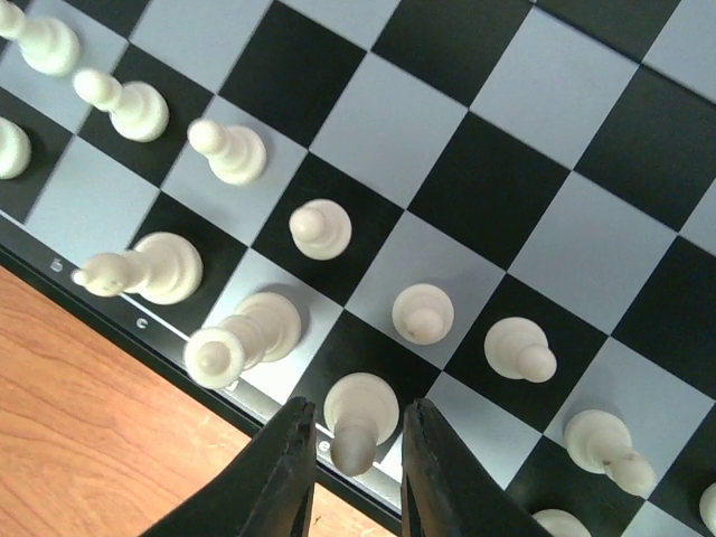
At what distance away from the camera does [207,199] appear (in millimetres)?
124

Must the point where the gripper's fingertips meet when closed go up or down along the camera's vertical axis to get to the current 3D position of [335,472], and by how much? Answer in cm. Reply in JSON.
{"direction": "down", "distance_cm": 2.5}

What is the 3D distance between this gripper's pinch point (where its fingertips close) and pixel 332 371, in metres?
0.027

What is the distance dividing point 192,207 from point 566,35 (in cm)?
11.2

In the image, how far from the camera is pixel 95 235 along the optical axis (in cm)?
12.8

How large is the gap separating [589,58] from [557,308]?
0.066 m

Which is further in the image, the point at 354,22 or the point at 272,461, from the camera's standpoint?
the point at 354,22

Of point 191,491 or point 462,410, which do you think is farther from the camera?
point 191,491

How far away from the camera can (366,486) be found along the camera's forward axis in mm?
121

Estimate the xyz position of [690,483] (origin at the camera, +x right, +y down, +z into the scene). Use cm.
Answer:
(8.7, 5.7, 11.3)

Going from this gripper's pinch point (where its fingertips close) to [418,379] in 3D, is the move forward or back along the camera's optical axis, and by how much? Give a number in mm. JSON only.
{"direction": "forward", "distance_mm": 23}

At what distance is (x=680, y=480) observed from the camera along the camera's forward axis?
113 mm

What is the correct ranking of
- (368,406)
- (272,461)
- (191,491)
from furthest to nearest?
(191,491) → (368,406) → (272,461)

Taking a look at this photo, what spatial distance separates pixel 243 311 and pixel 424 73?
3.15 inches

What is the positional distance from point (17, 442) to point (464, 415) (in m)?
0.151

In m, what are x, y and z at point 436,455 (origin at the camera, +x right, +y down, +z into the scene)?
(0.012, 0.028, 0.065)

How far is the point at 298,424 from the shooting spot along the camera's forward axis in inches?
2.94

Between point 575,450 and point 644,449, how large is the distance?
0.067 feet

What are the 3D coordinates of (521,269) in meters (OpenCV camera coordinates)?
(0.044, 0.001, 0.116)

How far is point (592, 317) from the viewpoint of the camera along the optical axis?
115 millimetres

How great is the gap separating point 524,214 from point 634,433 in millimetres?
65

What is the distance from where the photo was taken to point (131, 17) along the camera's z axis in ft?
0.413

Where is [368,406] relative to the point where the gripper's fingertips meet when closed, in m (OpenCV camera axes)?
(0.001, 0.001, 0.010)

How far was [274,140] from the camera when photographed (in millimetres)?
122

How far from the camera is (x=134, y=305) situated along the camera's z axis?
0.127m

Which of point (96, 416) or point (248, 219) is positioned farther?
point (96, 416)

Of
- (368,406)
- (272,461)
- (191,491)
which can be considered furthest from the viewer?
(191,491)
